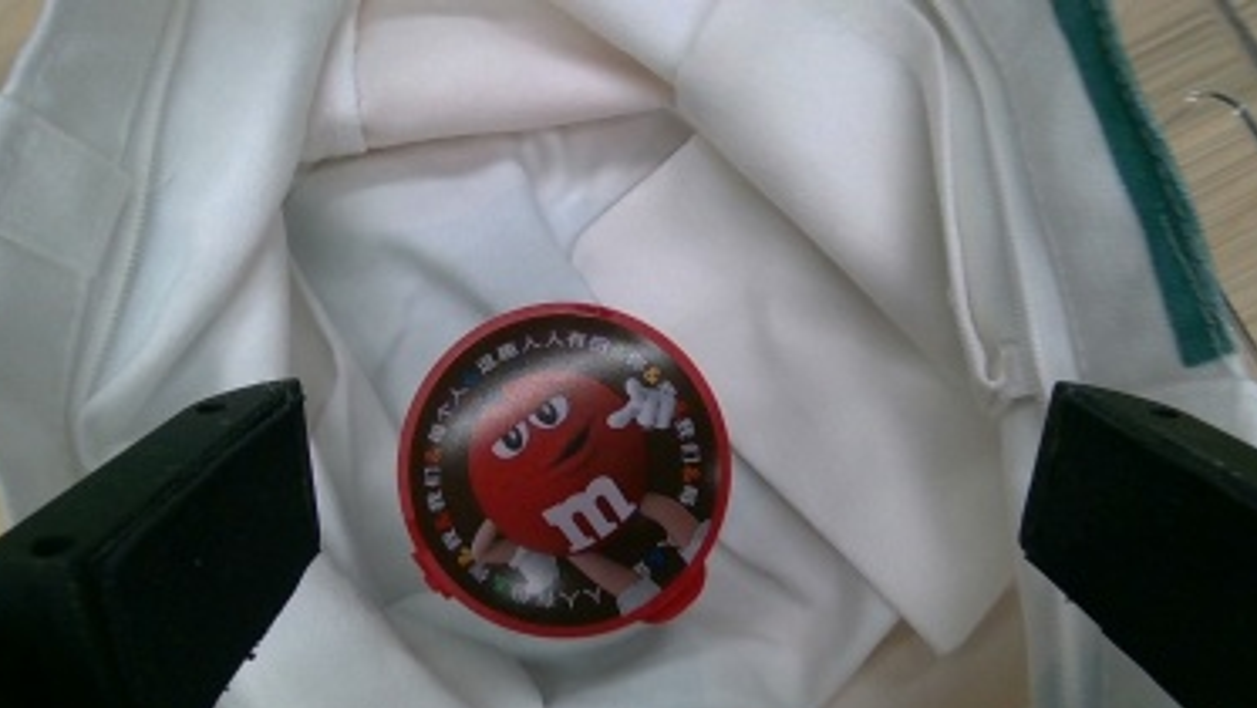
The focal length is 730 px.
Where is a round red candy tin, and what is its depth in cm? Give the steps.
Pixel: (564, 456)
Endpoints: (399, 470), (729, 470)
Apparent span = 729 − 399 = 330 px
True span ≈ 6.3 cm
Depth = focal length × true span / apparent span = 730 × 6.3 / 330 = 13.9 cm
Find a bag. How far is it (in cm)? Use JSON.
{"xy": [267, 183], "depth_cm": 17.6}
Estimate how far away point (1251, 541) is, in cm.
6.5
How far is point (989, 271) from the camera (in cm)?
16.1
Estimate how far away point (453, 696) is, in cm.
15.3
